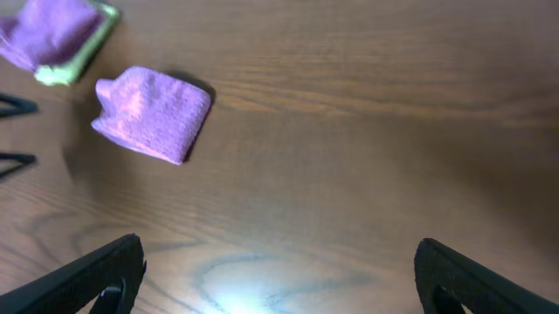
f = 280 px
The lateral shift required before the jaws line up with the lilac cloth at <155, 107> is 6 in to the left.
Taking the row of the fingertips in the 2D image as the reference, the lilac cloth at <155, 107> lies above it.
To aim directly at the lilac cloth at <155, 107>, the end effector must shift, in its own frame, down.
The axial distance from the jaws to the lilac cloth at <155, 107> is 12 in.
